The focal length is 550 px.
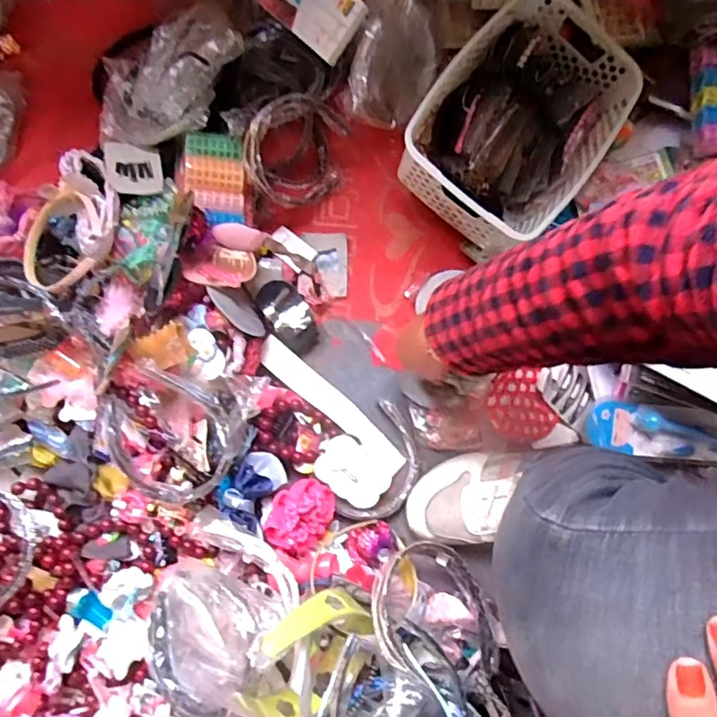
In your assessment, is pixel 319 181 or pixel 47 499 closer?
pixel 47 499

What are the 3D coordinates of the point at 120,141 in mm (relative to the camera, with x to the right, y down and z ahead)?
(-297, -271, 686)

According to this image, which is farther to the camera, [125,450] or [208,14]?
[208,14]

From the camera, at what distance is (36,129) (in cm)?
77.8

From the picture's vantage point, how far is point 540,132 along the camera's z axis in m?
0.667

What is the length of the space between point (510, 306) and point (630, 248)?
11.3 cm

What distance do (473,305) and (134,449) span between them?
1.370 feet

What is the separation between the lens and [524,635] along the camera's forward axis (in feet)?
0.856

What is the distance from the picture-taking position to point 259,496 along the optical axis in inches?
23.70

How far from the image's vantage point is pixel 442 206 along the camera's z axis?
2.237 ft

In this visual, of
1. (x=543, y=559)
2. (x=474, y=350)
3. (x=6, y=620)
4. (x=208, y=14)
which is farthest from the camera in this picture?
(x=208, y=14)

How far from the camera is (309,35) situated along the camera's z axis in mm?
687

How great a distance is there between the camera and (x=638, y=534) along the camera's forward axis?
0.238 metres

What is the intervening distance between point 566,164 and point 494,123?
0.349ft

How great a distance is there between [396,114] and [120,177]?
0.368 meters

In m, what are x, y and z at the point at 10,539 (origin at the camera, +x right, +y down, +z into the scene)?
(-0.383, 0.199, 0.605)

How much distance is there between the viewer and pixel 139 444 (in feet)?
2.047

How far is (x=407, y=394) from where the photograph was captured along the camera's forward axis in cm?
66.4

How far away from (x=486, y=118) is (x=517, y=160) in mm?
77

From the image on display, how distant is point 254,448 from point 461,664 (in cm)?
32.0

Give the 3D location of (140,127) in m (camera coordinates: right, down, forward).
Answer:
(-0.273, -0.290, 0.688)

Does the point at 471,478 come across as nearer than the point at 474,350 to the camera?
No

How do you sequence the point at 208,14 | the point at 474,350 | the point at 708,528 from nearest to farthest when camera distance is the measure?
1. the point at 708,528
2. the point at 474,350
3. the point at 208,14
